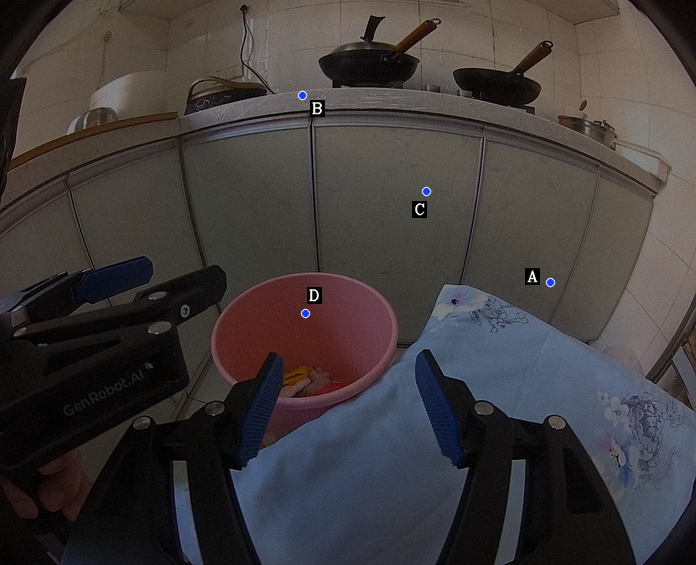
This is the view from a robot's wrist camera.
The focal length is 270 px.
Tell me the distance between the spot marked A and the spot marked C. I'd say 19.5 in.
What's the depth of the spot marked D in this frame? That's 16.5 in.
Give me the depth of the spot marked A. Roughly 26.0 in.
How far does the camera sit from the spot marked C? Estimated at 22.8 in.
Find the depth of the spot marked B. It's 18.3 in away.
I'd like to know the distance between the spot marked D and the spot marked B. That's roughly 18.1 in.
